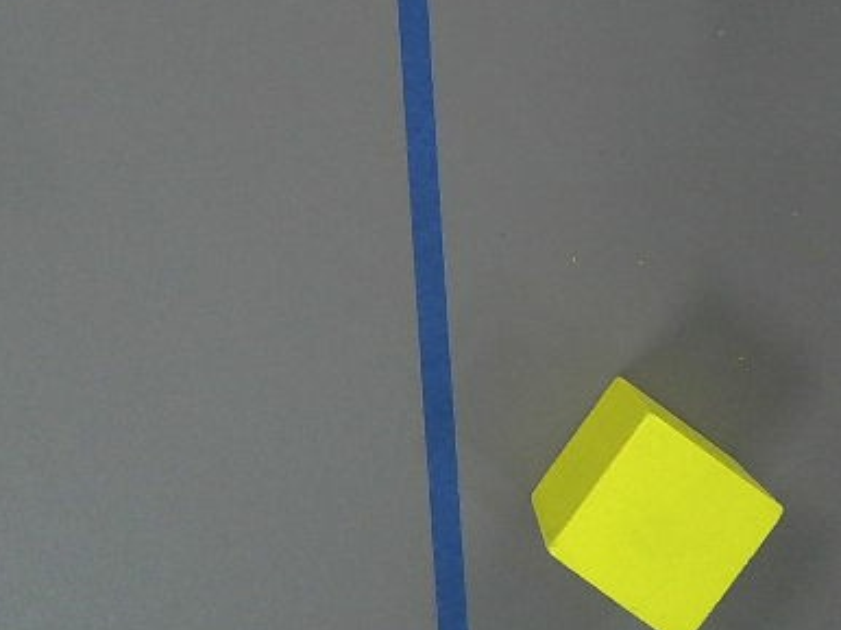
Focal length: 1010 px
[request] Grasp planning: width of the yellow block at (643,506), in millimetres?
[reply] Somewhere near 63 mm.
